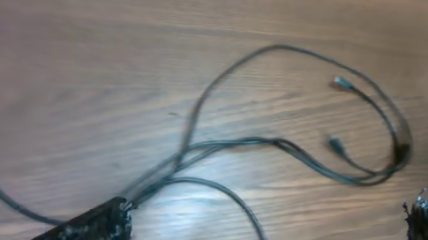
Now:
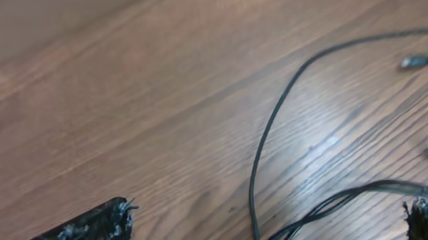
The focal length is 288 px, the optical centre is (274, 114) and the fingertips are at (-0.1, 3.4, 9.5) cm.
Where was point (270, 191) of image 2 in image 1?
[210, 115]
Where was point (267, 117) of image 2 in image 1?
[229, 65]
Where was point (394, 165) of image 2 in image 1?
[303, 140]
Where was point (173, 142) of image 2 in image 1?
[145, 42]
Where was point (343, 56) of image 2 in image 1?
[299, 57]
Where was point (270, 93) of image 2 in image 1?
[237, 51]
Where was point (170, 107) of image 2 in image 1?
[156, 17]
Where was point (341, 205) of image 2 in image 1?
[257, 149]
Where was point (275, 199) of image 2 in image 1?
[211, 123]
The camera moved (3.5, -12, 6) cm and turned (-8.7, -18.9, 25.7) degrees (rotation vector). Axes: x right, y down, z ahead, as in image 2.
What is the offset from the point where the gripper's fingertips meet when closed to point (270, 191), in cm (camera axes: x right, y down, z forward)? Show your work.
Same point in image 1: (210, 115)
Lens distortion: small
Without the rotation = (210, 115) rotated by (8.7, 18.9, -25.7) degrees = (300, 79)
Parallax in y = 79 − 191 = -112 px
Pixels from centre = 79 − 114 = -35 px
Depth = (focal length × move down − pixels from centre × move ahead) / parallax = (288 × (-12) − (-35) × 6) / (-112) = (-3456 − (-210)) / (-112) = -3246 / (-112) = 29.0 cm
Right of the camera = (x − centre x) × depth / focal length = (270 − 274) × 29.0 / 288 = -0.4 cm
Down from the camera = (y − centre y) × depth / focal length = (191 − 114) × 29.0 / 288 = 7.8 cm
Offset = (right, down, depth) − fingertips = (-0.4, 7.8, 29.0) − (-0.1, 3.4, 9.5) = (-0.3, 4.4, 19.5) cm
Would closing now pinch that exact spot? no
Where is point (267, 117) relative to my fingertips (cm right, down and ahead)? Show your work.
Same point in image 1: (229, 65)
Lens distortion: small
Without the rotation = (229, 65) rotated by (8.7, 18.9, -25.7) degrees = (295, 24)
Parallax in y = 24 − 117 = -93 px
Pixels from centre = 24 − 114 = -90 px
Depth = (focal length × move down − pixels from centre × move ahead) / parallax = (288 × (-12) − (-90) × 6) / (-93) = (-3456 − (-540)) / (-93) = -2916 / (-93) = 31.4 cm
Right of the camera = (x − centre x) × depth / focal length = (267 − 274) × 31.4 / 288 = -0.8 cm
Down from the camera = (y − centre y) × depth / focal length = (117 − 114) × 31.4 / 288 = 0.3 cm
Offset = (right, down, depth) − fingertips = (-0.8, 0.3, 31.4) − (-0.1, 3.4, 9.5) = (-0.7, -3.1, 21.9) cm
Would closing now pinch that exact spot? no
